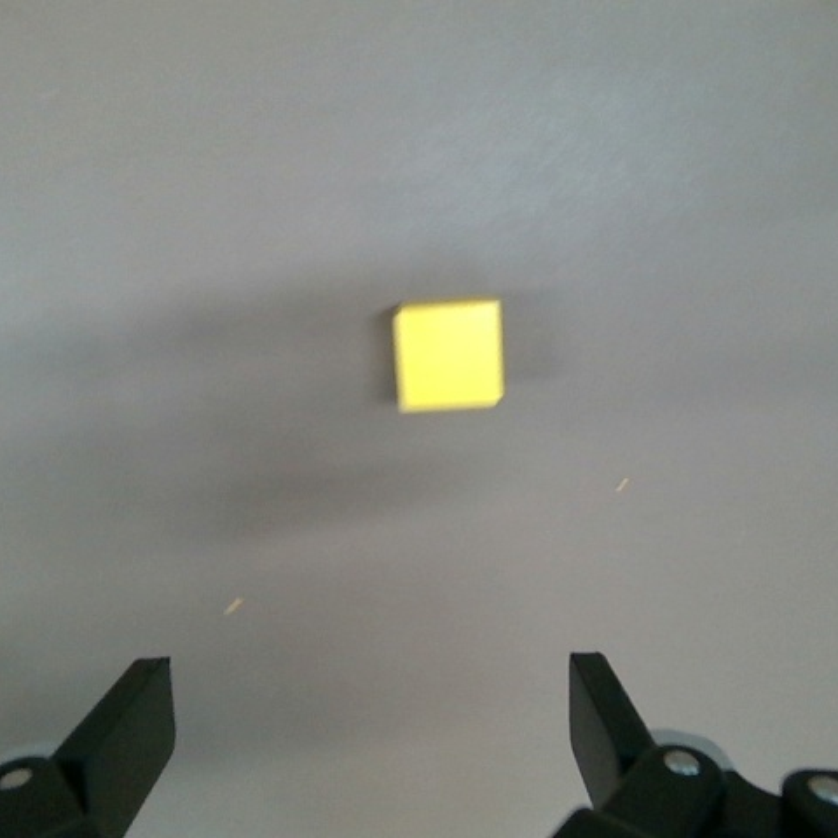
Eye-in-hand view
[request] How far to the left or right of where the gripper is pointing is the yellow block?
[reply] Right 2.9 cm
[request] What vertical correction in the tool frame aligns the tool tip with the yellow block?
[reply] Up 8.0 cm
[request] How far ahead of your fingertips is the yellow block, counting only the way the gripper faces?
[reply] 17.8 cm
